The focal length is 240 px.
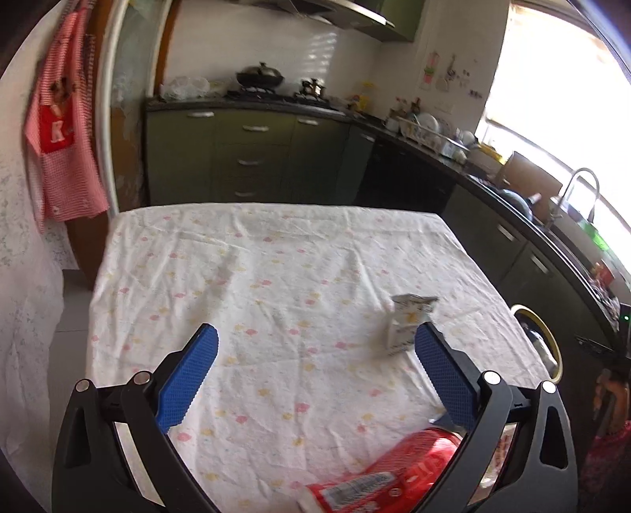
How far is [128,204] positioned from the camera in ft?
2.781

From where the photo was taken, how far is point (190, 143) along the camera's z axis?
1.126 metres

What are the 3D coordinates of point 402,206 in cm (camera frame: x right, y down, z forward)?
(47.2, -28.4, 119.9)

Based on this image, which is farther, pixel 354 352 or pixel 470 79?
pixel 470 79

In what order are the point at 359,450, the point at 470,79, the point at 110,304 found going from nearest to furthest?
the point at 359,450
the point at 110,304
the point at 470,79

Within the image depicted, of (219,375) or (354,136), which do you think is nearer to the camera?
(219,375)

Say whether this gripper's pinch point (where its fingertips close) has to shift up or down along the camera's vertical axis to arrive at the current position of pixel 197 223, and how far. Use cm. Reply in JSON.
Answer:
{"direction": "up", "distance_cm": 8.3}

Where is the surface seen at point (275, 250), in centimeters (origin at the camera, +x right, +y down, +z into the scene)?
(-4.9, -1.3, 31.6)

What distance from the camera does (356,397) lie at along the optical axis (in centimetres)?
18.9

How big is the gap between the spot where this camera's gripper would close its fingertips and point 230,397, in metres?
0.106

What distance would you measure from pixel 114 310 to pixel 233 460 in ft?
0.607

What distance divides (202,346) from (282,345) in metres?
0.133

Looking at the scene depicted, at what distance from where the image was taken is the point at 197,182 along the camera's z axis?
1.305 meters

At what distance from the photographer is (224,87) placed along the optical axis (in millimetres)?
1286

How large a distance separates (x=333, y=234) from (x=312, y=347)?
0.625ft

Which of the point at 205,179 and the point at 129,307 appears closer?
the point at 129,307

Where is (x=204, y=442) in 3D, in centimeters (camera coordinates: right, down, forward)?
(-8.1, 13.6, 12.9)

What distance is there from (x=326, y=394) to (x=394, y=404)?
6.6 cm

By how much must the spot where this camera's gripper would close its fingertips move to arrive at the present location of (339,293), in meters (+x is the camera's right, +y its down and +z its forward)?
(0.031, 0.004, 0.154)

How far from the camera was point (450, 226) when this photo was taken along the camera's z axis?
3.131 ft

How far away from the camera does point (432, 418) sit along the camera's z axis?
179 millimetres

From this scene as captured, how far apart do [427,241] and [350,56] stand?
2.020 meters

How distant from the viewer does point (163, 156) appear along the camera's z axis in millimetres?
1096

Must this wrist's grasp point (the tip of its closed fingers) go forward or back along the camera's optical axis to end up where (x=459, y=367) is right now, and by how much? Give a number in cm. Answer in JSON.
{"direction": "back", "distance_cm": 6.2}

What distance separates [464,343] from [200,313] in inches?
12.50

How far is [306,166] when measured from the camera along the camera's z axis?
1.542m

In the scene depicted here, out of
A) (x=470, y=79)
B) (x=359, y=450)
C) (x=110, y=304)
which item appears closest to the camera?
(x=359, y=450)
